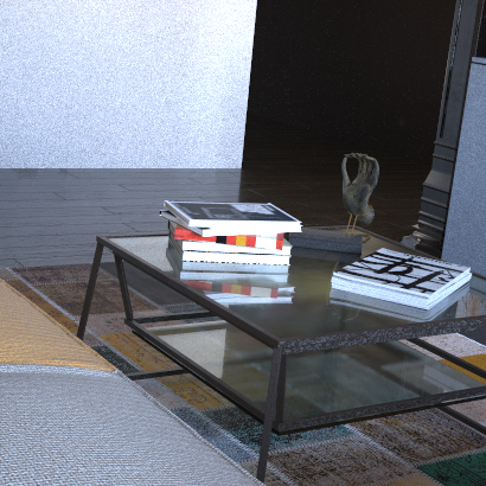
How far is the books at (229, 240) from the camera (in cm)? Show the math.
Endpoints: (169, 234), (290, 249)
Actual span ≈ 28.1 cm
Span in the image = √((290 - 169)² + (249 - 234)²) = 122 px
Focal length ≈ 1050 px
Distance = focal length × actual span / span in the image = 1050 × 28.1 / 122 = 241.8 cm
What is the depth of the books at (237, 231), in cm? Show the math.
Endpoints: (163, 216), (301, 227)
Actual span ≈ 31.8 cm
Span in the image = √((301 - 163)² + (227 - 216)²) = 138 px
Distance = focal length × actual span / span in the image = 1050 × 31.8 / 138 = 242.0 cm
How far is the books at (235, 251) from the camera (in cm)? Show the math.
Endpoints: (175, 248), (290, 255)
Actual span ≈ 26.6 cm
Span in the image = √((290 - 175)² + (255 - 248)²) = 115 px
Distance = focal length × actual span / span in the image = 1050 × 26.6 / 115 = 242.9 cm
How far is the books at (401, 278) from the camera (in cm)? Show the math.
Endpoints: (331, 284), (471, 272)
Actual span ≈ 31.1 cm
Span in the image = √((471 - 331)² + (284 - 272)²) = 141 px
Distance = focal length × actual span / span in the image = 1050 × 31.1 / 141 = 231.6 cm
